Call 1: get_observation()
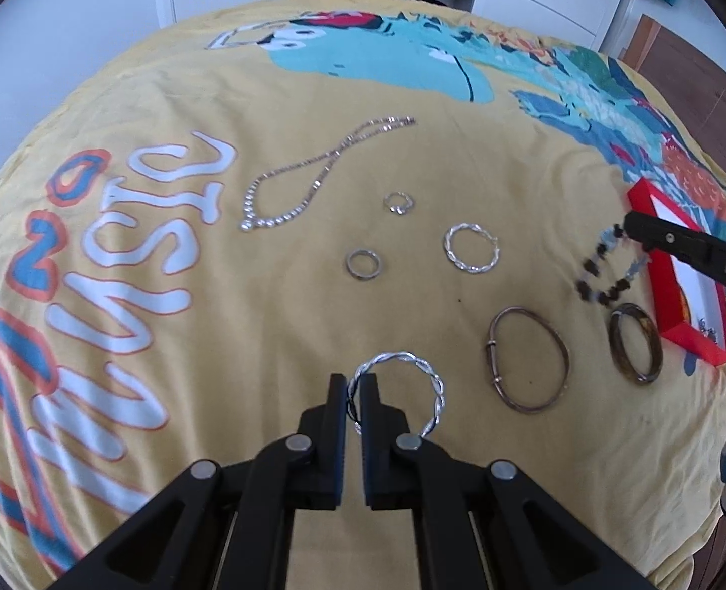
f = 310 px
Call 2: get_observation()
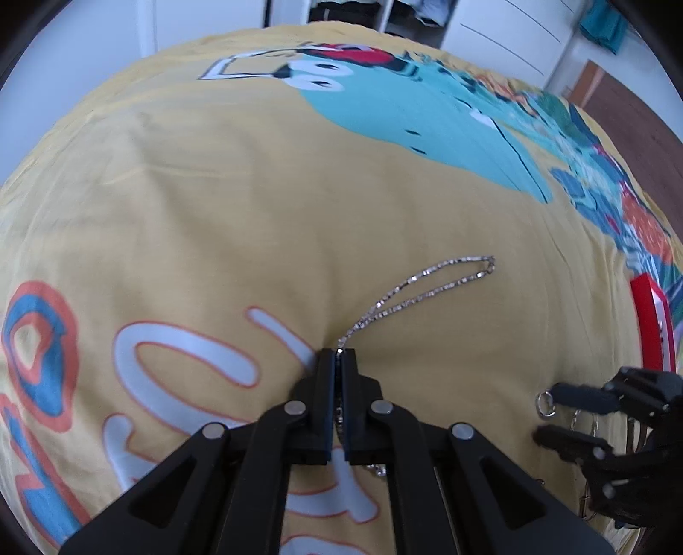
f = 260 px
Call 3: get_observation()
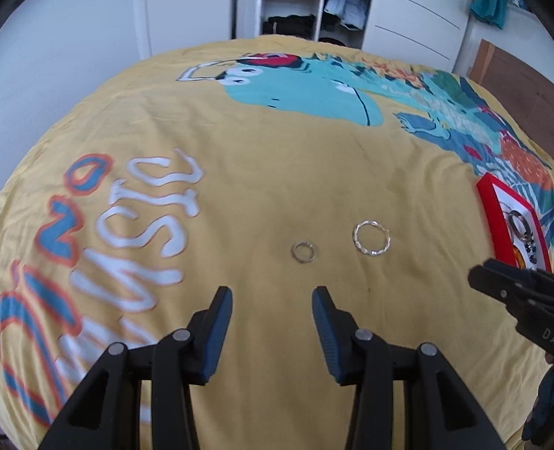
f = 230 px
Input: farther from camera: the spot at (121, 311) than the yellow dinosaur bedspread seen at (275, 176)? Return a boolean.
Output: False
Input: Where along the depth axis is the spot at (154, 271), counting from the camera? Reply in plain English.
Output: Maybe 0.170 metres.
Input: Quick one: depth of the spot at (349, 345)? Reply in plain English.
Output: Roughly 0.073 metres from the viewpoint.
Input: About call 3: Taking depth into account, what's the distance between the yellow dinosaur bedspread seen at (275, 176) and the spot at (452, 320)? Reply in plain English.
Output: My estimate is 0.254 metres.
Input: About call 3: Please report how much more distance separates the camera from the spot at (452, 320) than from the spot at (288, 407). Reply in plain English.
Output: 0.047 metres farther.
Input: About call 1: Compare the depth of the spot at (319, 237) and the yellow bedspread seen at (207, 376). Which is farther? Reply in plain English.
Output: The spot at (319, 237) is further.
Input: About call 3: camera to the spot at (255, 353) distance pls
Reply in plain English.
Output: Around 0.145 metres.
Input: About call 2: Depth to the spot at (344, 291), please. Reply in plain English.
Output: The depth is 0.122 metres.
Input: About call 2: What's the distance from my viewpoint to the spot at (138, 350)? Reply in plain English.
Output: Somewhere near 0.087 metres.
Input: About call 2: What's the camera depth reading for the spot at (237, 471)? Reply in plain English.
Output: Somewhere near 0.061 metres.
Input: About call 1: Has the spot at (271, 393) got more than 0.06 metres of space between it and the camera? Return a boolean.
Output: True
